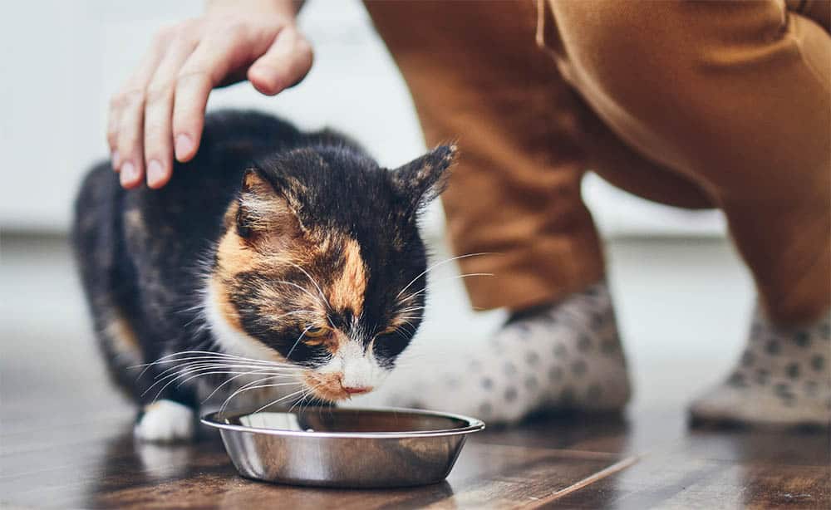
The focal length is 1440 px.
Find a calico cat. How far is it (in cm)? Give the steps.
Pixel: (256, 271)
Endpoints: (93, 321), (445, 181)
Size in the image = sqrt((445 - 93)^2 + (321 - 181)^2) = 379 px
Real size: about 23.8 cm
Distance = focal length * real size / size in the image = 1440 * 23.8 / 379 = 90.4 cm
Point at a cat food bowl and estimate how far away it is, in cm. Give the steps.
Pixel: (344, 444)
Endpoints: (202, 422), (481, 429)
Size in the image = sqrt((481 - 202)^2 + (429 - 422)^2) = 279 px
Real size: about 15.5 cm
Distance = focal length * real size / size in the image = 1440 * 15.5 / 279 = 80.0 cm
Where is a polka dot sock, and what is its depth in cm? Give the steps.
Pixel: (534, 365)
Endpoints: (388, 403), (619, 340)
Size in the image = sqrt((619 - 388)^2 + (403 - 340)^2) = 239 px
Real size: about 18.9 cm
Distance = focal length * real size / size in the image = 1440 * 18.9 / 239 = 113.9 cm
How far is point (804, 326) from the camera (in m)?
1.146
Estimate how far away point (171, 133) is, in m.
0.920
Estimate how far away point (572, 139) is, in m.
1.202
